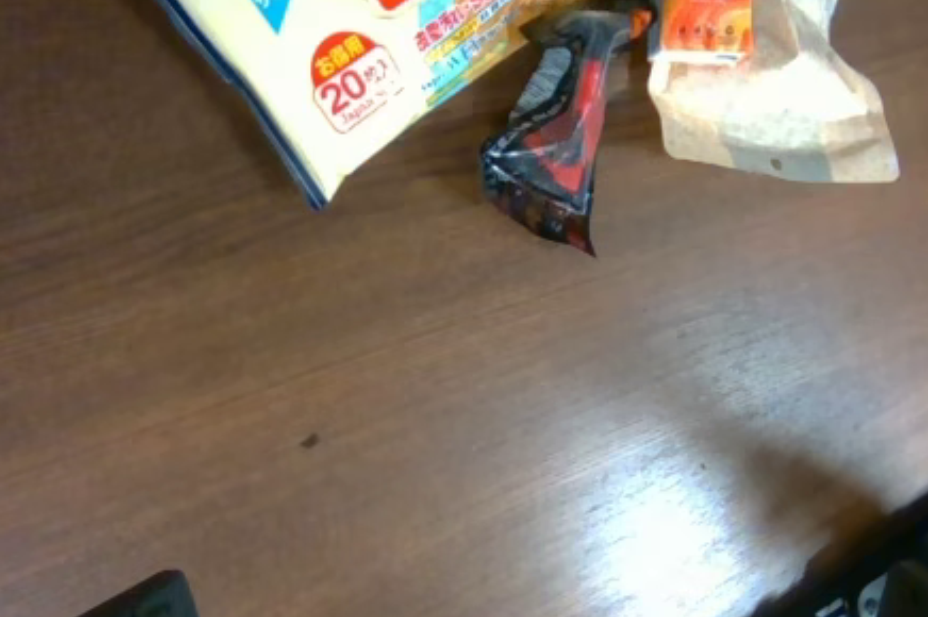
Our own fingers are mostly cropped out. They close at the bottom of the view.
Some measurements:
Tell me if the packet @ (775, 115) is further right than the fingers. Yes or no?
Yes.
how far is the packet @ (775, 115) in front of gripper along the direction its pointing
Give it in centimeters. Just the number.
34
